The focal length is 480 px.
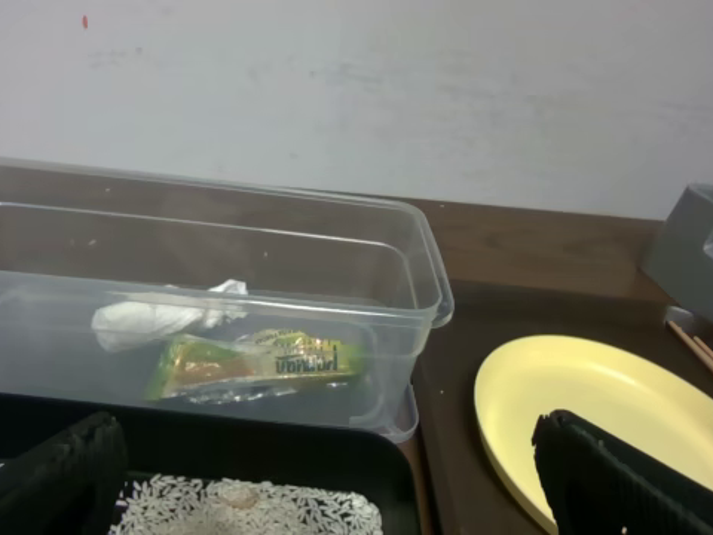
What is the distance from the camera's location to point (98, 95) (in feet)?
1.699

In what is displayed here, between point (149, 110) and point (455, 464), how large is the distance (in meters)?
0.482

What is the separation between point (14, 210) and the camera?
0.326 meters

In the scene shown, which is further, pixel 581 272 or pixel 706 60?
pixel 706 60

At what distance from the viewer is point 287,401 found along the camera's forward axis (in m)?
0.282

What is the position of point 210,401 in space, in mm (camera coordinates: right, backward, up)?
(-85, -276, -78)

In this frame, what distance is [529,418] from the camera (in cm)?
32.6

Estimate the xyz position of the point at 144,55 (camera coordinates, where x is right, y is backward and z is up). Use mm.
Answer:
(-228, -503, 228)

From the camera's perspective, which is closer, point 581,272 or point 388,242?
point 388,242

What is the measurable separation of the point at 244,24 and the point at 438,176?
0.941 feet

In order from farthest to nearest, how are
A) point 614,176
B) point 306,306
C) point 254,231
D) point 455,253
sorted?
point 614,176
point 455,253
point 254,231
point 306,306

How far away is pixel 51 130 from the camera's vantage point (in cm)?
53.0

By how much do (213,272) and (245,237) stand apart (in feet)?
0.143

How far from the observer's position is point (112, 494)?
0.297 ft

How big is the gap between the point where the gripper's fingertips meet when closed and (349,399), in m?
0.198

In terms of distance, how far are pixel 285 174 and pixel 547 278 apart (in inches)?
12.60

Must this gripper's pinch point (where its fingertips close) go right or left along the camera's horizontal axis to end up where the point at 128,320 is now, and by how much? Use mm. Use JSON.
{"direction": "left", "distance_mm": 111}

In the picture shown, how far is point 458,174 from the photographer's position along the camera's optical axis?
24.31 inches

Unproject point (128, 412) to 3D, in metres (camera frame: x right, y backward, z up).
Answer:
(-0.115, -0.236, -0.073)

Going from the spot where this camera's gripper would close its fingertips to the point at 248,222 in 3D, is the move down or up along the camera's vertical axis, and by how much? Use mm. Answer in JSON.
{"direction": "up", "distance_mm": 67}

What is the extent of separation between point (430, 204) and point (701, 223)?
0.280m

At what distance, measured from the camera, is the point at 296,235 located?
353 mm

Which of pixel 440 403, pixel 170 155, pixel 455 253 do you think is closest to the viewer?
pixel 440 403

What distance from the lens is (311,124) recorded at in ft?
1.848

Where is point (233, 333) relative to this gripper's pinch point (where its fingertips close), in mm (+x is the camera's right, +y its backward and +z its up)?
(-58, -154, -1)

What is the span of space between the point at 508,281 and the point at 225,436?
1.098 ft

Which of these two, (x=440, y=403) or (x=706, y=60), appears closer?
(x=440, y=403)
